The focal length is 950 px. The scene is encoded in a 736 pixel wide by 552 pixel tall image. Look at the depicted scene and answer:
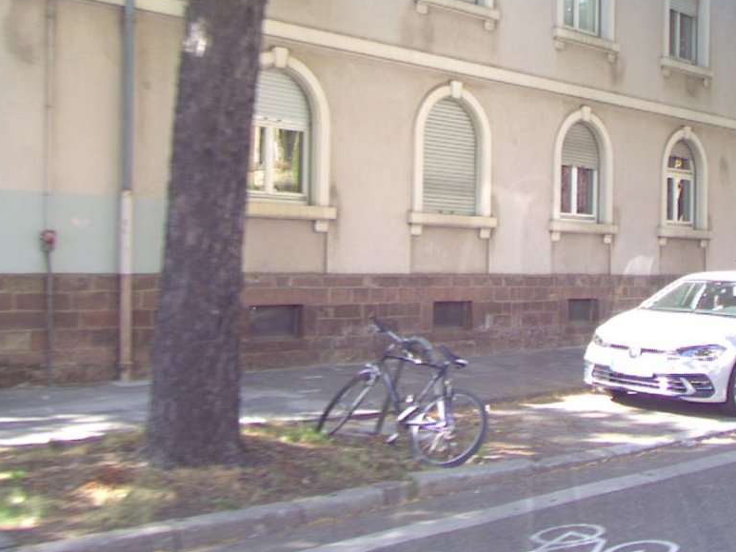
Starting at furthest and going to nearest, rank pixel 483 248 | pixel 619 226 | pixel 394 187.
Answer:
pixel 619 226
pixel 483 248
pixel 394 187

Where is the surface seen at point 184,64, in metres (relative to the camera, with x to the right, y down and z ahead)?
(-1.17, -1.30, 6.04)

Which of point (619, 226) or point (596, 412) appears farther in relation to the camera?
point (619, 226)

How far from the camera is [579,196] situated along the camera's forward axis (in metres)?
15.9

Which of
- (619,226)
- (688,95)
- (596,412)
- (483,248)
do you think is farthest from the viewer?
(688,95)

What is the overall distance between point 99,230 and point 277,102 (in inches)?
114

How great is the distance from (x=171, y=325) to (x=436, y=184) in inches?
312

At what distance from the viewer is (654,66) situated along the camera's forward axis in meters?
16.8

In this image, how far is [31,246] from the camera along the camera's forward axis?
9795 millimetres

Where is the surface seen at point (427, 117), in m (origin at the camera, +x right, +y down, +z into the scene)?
(0.85, -2.16, 13.32)

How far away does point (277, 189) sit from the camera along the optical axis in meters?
11.9

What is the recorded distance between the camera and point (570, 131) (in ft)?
50.8

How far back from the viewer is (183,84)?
6030 mm

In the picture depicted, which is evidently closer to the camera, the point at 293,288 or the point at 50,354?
the point at 50,354

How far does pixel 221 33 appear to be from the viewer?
5942mm

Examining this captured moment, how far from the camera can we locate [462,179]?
1392 centimetres

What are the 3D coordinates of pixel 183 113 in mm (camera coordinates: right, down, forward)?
(-1173, -998, 6021)

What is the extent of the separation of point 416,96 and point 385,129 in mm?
762

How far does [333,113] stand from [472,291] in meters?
3.44

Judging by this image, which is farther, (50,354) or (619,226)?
(619,226)

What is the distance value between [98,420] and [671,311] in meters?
6.08

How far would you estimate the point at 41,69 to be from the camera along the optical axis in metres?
9.79

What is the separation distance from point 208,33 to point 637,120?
1197cm
